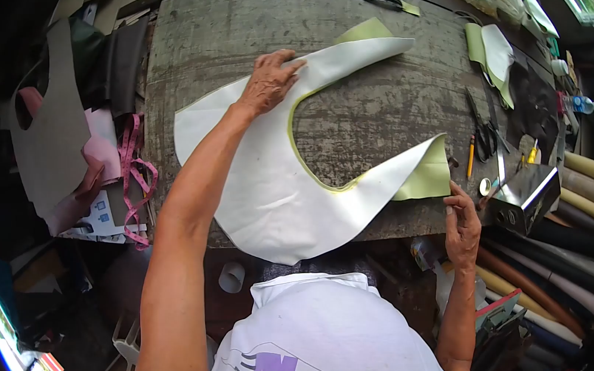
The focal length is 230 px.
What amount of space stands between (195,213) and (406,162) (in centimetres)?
41.4

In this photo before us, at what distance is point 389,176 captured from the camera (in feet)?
1.478

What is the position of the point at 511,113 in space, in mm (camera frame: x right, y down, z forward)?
(642, -239, 429)

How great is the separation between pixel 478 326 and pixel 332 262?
39.09 inches

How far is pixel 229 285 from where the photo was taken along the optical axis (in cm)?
121.6

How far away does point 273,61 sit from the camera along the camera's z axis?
1.251 feet

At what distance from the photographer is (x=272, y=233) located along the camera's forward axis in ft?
1.636

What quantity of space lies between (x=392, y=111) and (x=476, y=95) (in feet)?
0.980

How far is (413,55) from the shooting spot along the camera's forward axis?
42.6 centimetres

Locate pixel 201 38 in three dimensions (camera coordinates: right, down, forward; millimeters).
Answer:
(-220, -333, 399)

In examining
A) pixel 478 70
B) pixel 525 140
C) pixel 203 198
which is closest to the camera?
pixel 203 198

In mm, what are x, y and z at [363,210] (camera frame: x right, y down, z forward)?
(139, 52, 463)

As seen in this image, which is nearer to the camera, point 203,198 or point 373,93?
point 203,198

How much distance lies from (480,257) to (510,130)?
137.6 cm

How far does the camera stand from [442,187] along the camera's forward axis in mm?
467

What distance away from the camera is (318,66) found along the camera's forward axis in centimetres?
41.8

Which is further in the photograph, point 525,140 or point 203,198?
point 525,140

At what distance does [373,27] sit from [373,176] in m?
0.343

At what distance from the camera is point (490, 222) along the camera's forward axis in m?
0.521

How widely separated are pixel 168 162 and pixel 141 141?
99mm

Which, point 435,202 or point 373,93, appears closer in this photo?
point 373,93

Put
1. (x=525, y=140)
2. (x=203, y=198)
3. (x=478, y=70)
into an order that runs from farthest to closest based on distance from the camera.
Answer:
1. (x=525, y=140)
2. (x=478, y=70)
3. (x=203, y=198)

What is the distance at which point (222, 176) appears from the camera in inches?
12.54
